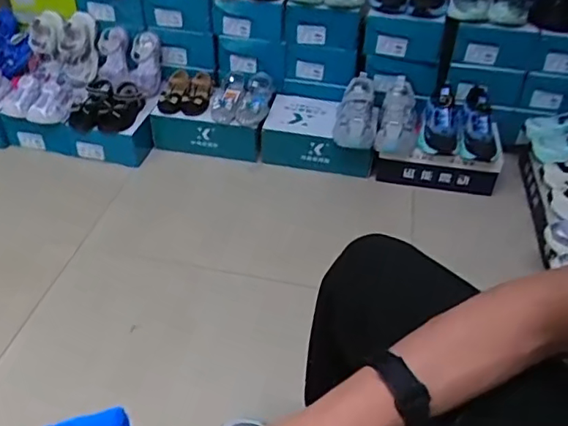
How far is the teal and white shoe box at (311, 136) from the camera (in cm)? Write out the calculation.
Edges: (261, 135), (374, 152)
True span ≈ 33.6 cm
Span in pixels = √((374 - 261)² + (152 - 135)²) = 114 px
Focal length ≈ 550 px
Distance from the camera = focal length × true span / span in pixels = 550 × 33.6 / 114 = 162.1 cm
